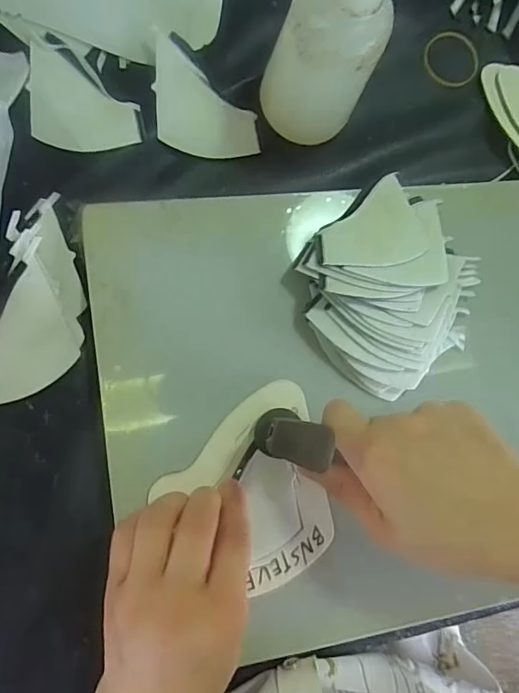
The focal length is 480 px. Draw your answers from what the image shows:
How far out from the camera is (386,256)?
0.29m

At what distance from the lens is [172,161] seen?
324mm

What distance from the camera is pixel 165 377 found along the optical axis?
11.43 inches

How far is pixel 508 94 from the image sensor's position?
36.8cm

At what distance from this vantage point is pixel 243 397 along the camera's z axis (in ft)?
0.97

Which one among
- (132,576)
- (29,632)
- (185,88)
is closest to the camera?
(132,576)

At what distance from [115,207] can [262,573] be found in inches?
9.54

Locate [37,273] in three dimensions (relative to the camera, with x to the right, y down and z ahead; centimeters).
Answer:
(-13.3, -4.4, 28.6)

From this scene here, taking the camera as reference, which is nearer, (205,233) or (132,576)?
(132,576)

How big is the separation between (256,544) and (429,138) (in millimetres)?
317

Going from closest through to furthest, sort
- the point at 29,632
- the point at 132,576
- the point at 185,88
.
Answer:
the point at 132,576
the point at 29,632
the point at 185,88

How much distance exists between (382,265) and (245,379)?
10.9 centimetres

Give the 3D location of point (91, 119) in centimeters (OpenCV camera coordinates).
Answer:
(-11.1, -15.0, 31.4)

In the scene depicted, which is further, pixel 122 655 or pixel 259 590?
pixel 259 590

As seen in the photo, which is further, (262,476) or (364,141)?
(364,141)

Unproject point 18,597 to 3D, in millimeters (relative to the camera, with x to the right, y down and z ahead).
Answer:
(-143, 149, 280)

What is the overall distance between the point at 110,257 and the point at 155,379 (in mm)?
80

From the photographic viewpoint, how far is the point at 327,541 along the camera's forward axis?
29.5cm

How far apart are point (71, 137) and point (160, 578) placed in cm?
27.1

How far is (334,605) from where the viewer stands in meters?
0.30

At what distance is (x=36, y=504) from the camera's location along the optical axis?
289mm

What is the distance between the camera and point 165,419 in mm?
287

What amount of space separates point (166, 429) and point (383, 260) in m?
0.17
